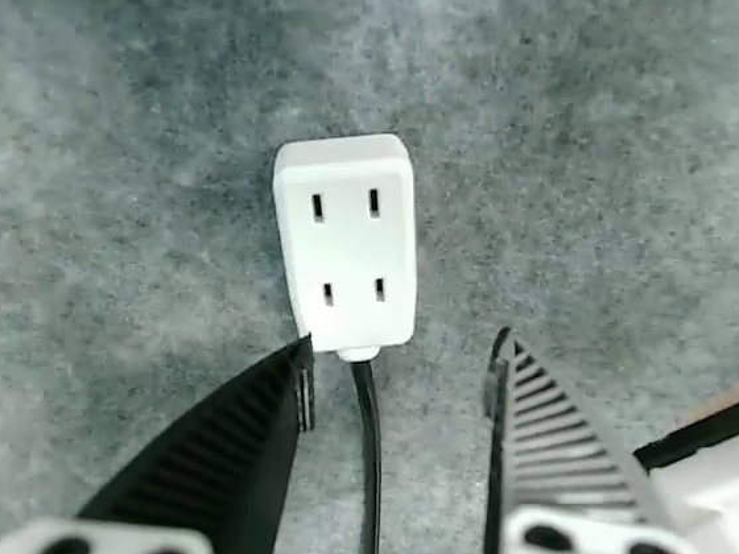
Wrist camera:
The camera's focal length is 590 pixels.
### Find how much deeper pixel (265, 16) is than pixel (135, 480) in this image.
4.0 centimetres

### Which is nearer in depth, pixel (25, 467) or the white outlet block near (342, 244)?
the white outlet block near (342, 244)

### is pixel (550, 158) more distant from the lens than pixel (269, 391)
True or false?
true

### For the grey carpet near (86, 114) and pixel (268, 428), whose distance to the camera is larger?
the grey carpet near (86, 114)

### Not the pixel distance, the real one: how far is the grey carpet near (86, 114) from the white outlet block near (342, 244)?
6.5 centimetres

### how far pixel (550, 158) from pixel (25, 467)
17.8 centimetres

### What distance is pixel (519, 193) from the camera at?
14.8 centimetres

